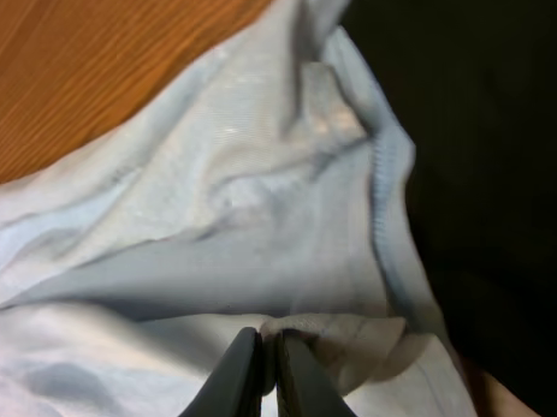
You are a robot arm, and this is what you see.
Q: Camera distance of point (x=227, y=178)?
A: Approx. 170 millimeters.
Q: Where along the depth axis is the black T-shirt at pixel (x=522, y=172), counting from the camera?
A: Approx. 123 millimeters.
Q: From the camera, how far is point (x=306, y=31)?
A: Approx. 153 millimeters.
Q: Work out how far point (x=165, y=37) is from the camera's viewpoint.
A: Approx. 194 millimeters.
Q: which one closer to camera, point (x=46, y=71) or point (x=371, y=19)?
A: Point (x=371, y=19).
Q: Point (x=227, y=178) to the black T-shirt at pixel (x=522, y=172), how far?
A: Approx. 109 millimeters.
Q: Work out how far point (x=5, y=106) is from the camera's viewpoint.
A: Approx. 282 millimeters.
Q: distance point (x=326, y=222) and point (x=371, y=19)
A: Approx. 77 millimeters.
